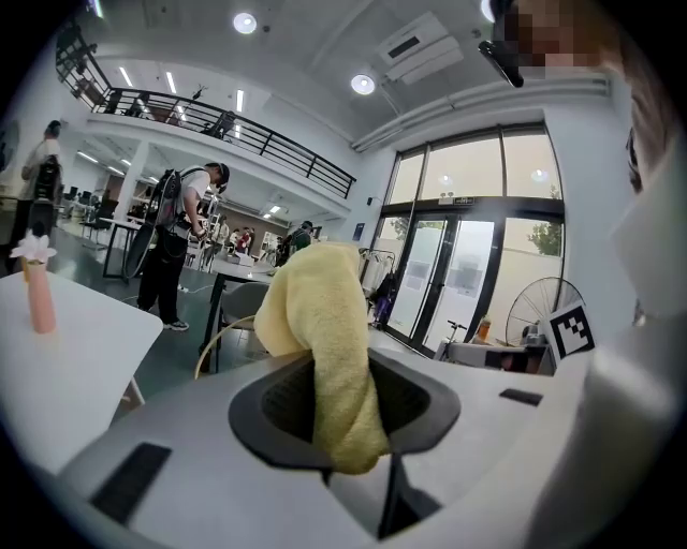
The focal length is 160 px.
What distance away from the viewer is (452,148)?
265.4 centimetres

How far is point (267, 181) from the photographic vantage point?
3212mm

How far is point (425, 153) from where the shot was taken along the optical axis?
10.275 feet

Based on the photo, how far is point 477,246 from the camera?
2105 mm

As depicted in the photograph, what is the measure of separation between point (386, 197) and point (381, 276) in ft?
7.207

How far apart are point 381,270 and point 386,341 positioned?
4.311 ft

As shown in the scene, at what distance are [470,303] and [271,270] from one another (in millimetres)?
2724

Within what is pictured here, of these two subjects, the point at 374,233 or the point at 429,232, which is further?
the point at 374,233

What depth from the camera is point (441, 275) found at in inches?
98.04

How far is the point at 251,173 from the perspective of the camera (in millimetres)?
2923

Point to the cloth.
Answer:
(324, 341)

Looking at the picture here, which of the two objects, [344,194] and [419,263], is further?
[344,194]

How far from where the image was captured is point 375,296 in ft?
9.685

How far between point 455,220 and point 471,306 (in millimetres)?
1494

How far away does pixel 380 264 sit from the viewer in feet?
10.151

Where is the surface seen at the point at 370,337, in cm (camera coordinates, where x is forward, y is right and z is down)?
(269.3, 50.1, 119.4)

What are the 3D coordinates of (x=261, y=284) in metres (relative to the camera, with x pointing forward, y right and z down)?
(0.837, -0.450, 0.083)

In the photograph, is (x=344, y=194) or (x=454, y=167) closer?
(x=454, y=167)
